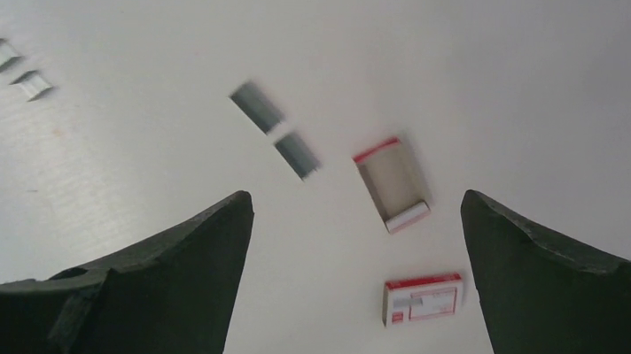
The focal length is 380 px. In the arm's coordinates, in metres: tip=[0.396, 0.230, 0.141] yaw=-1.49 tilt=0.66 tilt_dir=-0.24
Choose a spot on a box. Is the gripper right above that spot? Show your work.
Box: at (422, 298)
Spot straight below the gripper: (313, 131)
Gap right in the image: about 0.087 m
Gap up in the image: about -0.145 m
Image right, in the arm's axes = (cos(yaw), sin(yaw)) = (cos(-1.49), sin(-1.49)) = (0.081, -0.997)
Image up, in the arm's axes = (-sin(yaw), cos(yaw)) = (0.997, 0.081)
Move = gap right * image right + gap up * image up = 0.087 * (0.081, -0.997) + (-0.145) * (0.997, 0.081) = (-0.138, -0.098) m
Goal = tip + move = (0.396, 0.230) + (-0.138, -0.098) = (0.258, 0.132) m
Distance to move = sqrt((-0.138)^2 + (-0.098)^2) = 0.169 m
Lined up (within 0.02 m)? 0.169 >= 0.02, so no
